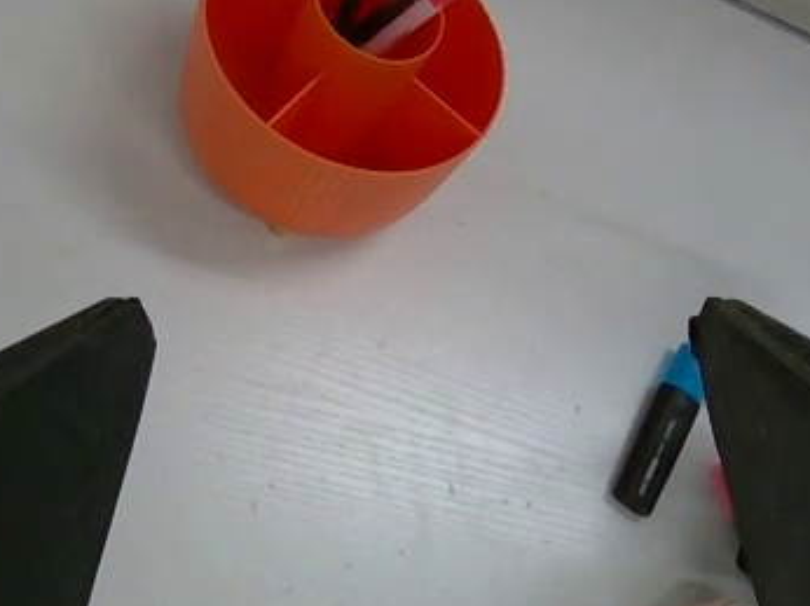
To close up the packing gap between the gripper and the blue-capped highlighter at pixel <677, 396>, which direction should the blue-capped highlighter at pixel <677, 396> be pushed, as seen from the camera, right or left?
Left
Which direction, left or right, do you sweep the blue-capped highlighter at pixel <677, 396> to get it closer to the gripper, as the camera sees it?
Left
